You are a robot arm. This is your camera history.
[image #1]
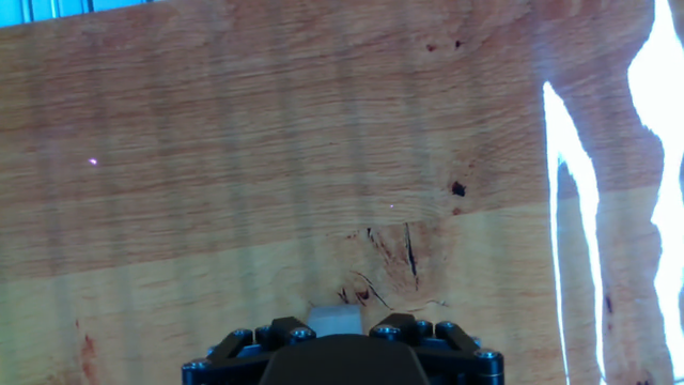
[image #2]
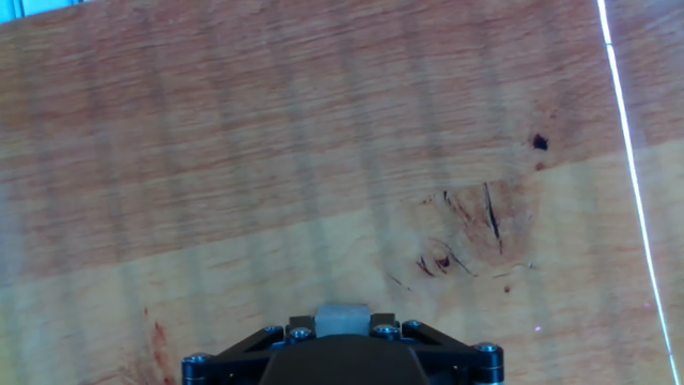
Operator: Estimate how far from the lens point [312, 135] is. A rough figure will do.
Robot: 296 mm.
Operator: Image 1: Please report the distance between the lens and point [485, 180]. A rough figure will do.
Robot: 307 mm.
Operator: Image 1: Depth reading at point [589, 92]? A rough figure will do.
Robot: 306 mm.
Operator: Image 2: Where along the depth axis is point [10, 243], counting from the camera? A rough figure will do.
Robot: 305 mm.
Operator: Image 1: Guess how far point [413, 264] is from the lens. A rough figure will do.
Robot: 307 mm.
